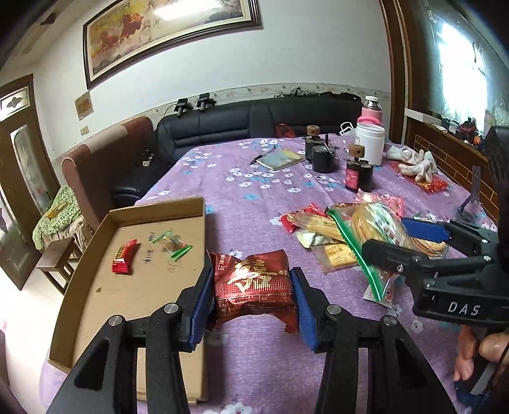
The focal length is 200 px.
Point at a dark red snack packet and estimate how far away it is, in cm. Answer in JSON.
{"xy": [253, 283], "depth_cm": 9.7}
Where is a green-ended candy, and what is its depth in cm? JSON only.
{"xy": [172, 244], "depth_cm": 26.5}
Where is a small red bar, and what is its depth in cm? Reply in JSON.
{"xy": [125, 261], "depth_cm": 23.9}
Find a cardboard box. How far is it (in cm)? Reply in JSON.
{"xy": [95, 287], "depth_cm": 21.5}
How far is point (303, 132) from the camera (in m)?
1.333
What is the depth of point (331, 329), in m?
0.067
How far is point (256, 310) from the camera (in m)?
0.093
